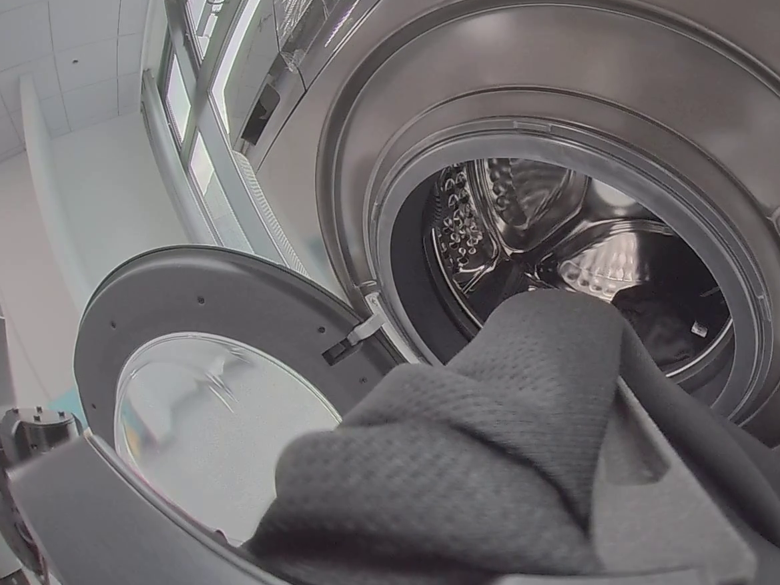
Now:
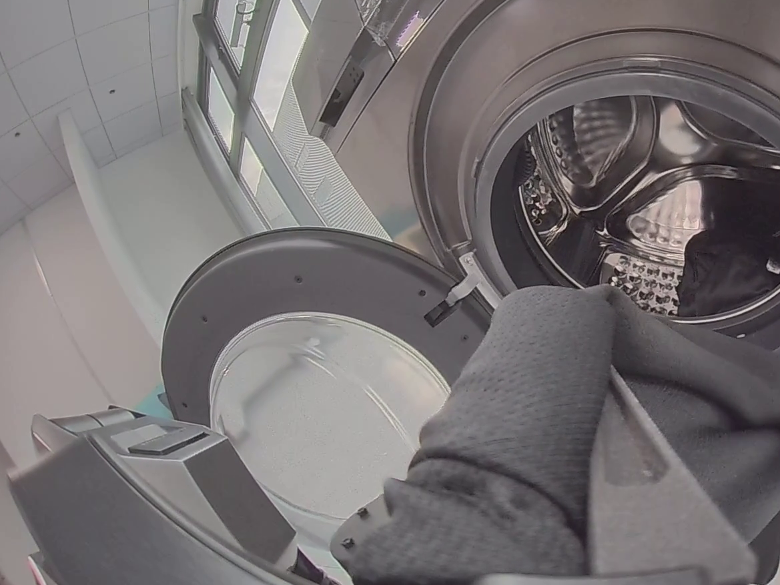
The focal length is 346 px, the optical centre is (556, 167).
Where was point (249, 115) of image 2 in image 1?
[205, 108]
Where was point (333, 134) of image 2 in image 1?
[253, 152]
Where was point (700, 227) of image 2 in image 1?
[633, 279]
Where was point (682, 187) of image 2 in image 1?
[617, 237]
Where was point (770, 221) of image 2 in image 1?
[703, 279]
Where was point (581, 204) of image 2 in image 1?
[513, 245]
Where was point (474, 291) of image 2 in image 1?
[378, 332]
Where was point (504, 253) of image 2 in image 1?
[406, 298]
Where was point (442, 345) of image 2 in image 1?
[340, 384]
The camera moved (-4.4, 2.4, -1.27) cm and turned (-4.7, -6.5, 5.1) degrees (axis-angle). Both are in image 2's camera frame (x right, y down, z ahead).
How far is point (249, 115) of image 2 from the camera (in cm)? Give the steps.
Match in image 1: (205, 108)
Lens distortion: too large to triangulate
Estimated depth ~ 213.2 cm
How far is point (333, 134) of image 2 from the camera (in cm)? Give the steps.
Match in image 1: (253, 152)
Lens distortion: too large to triangulate
Estimated depth ~ 36.9 cm
